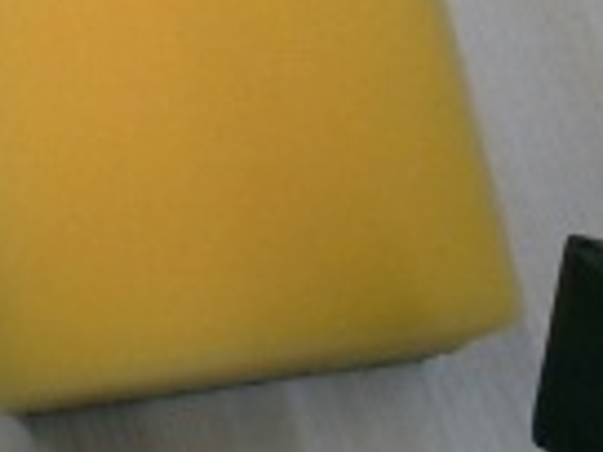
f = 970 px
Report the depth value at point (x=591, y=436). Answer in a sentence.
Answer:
It's roughly 96 mm from the lens.
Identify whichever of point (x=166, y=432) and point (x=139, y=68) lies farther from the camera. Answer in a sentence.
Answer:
The farther one is point (x=166, y=432).
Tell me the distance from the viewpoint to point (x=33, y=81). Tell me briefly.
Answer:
Roughly 124 mm.
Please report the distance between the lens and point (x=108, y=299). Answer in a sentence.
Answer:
I'd estimate 120 mm.
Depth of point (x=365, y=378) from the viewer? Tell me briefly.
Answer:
Close to 160 mm.
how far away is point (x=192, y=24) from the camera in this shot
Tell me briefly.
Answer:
Estimated at 130 mm.
